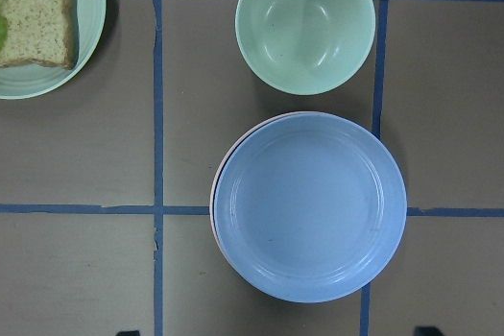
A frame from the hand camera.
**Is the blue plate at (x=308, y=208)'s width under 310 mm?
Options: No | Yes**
Yes

